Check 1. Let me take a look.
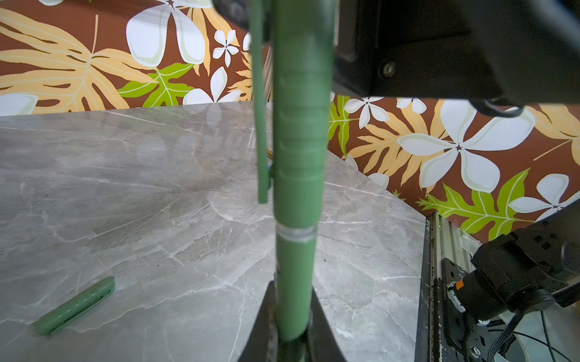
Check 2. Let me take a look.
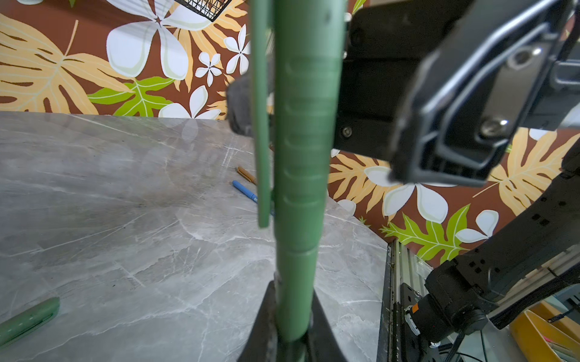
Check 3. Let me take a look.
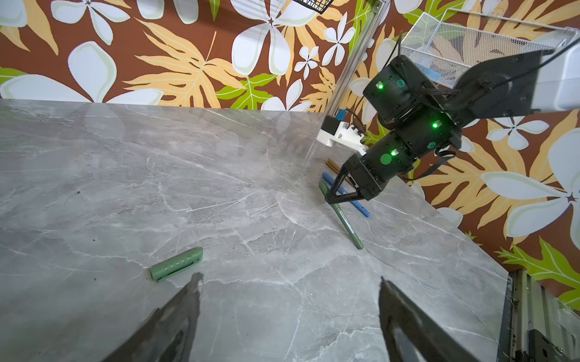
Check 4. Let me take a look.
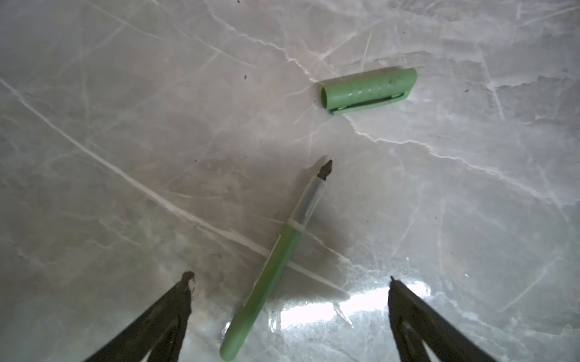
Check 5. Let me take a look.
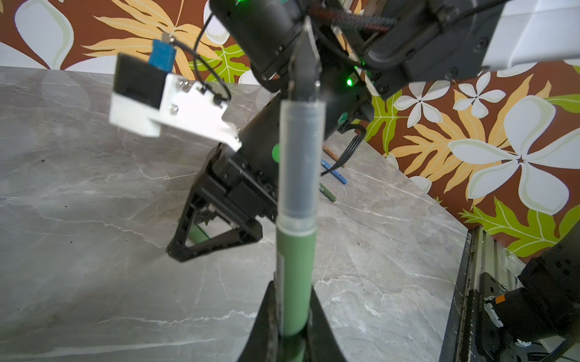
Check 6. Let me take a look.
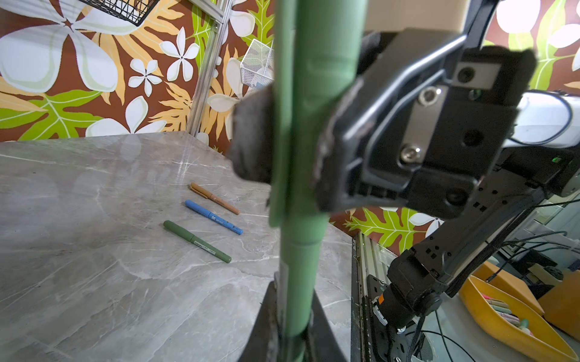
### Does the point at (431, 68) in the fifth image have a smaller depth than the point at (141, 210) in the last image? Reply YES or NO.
YES.

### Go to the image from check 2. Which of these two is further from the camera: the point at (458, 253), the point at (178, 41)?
point at (458, 253)

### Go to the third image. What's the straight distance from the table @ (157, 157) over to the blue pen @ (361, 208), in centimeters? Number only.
41.4

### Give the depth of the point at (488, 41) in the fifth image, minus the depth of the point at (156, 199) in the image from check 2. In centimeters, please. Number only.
-24.6

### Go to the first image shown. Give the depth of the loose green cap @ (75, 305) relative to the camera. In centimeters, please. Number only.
19.6

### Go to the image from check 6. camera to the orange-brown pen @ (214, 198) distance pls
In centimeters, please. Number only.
49.7

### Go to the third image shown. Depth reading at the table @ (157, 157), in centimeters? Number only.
35.6

